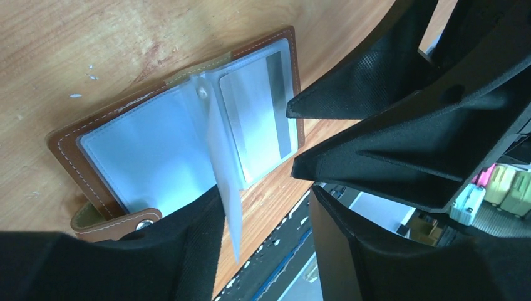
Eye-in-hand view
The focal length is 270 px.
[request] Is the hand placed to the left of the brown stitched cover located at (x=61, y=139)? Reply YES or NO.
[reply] NO
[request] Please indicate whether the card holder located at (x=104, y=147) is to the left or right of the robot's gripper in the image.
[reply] Left
